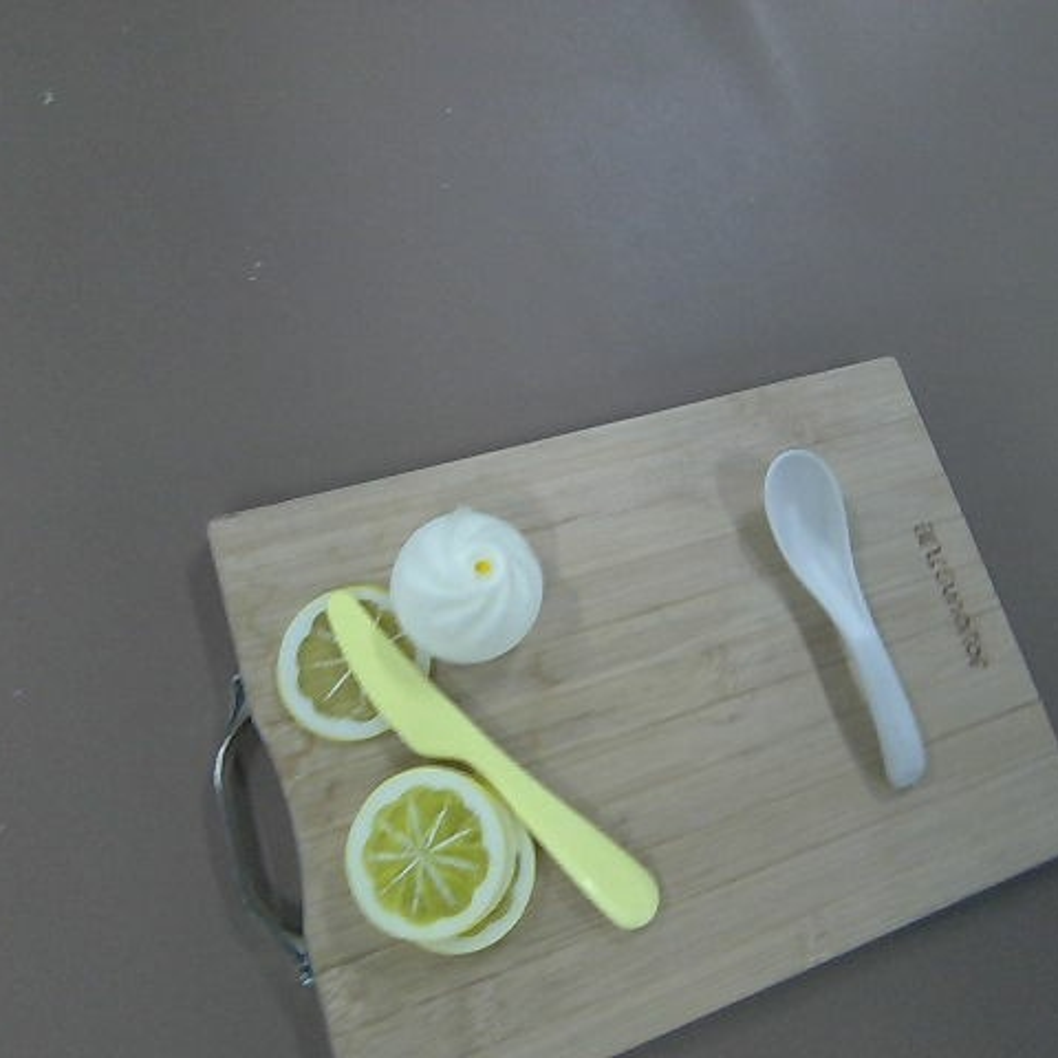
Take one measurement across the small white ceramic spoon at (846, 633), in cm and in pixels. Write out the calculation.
Real size ≈ 15.2 cm
Opposite edges: (787, 453), (898, 787)
Size in the image = √((898 - 787)² + (787 - 453)²) = 352 px
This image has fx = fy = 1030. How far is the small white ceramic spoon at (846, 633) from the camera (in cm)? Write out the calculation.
Depth = focal length × real size / size in the image = 1030 × 15.2 / 352 = 44.5 cm
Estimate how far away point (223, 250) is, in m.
0.46
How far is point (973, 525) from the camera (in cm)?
50.8
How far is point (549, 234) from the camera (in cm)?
50.5
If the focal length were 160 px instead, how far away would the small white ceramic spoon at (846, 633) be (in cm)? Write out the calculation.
Depth = focal length × real size / size in the image = 160 × 15.2 / 352 = 6.9 cm
